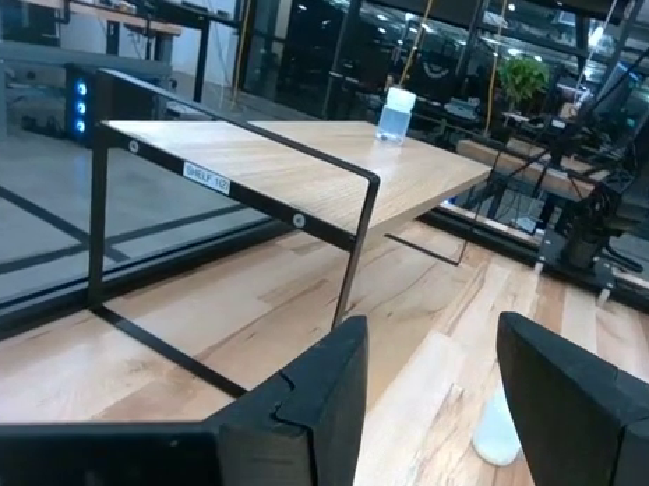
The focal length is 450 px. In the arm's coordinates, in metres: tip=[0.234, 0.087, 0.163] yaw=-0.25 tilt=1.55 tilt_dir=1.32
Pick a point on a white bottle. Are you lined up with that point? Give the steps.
White bottle: pixel (496, 442)
Going straight down, the gripper lands: below the picture
Error right in the picture: about 0.113 m
Error up in the picture: about 0.156 m
Picture right, in the arm's axes = (cos(yaw), sin(yaw)) = (cos(-0.25), sin(-0.25)) = (0.969, -0.247)
Picture up, in the arm's axes = (-sin(yaw), cos(yaw)) = (0.247, 0.969)
Move = error right * picture right + error up * picture up = 0.113 * (0.969, -0.247) + 0.156 * (0.247, 0.969) = (0.148, 0.123) m
New position = tip + move = (0.234, 0.087) + (0.148, 0.123) = (0.382, 0.210) m
Distance to move = sqrt(0.148^2 + 0.123^2) = 0.192 m
Lined up (within 0.02 m)? 0.192 >= 0.02, so no
